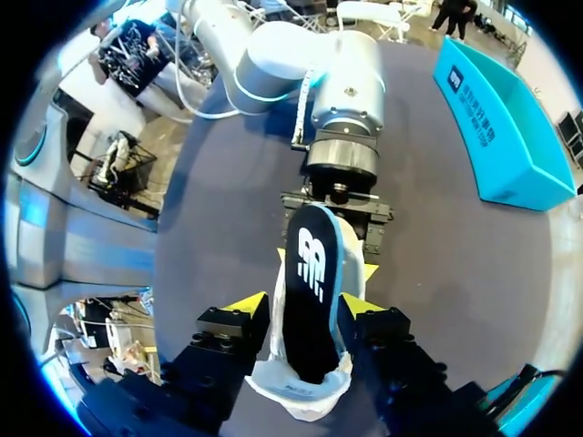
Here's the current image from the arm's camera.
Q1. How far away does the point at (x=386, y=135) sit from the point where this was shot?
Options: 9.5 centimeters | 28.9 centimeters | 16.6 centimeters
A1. 28.9 centimeters

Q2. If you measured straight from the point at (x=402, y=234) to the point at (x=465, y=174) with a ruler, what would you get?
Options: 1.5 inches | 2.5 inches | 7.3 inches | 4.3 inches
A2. 7.3 inches

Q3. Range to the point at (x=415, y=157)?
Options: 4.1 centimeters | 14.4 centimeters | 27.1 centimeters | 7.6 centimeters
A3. 27.1 centimeters

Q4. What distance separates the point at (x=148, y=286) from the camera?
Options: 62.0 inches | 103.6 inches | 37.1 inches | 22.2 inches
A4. 22.2 inches

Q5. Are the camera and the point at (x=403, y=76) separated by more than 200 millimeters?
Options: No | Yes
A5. Yes

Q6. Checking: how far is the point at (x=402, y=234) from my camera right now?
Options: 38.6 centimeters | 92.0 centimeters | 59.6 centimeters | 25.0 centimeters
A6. 25.0 centimeters

